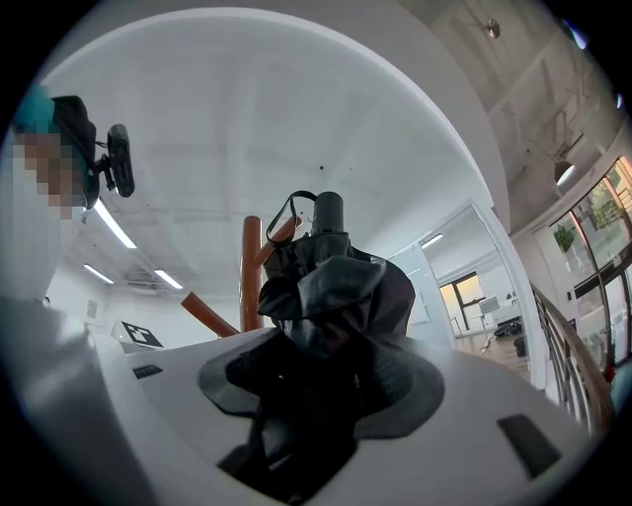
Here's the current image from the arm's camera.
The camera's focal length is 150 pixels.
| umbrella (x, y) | (331,288) |
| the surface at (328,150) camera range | 1.93m |
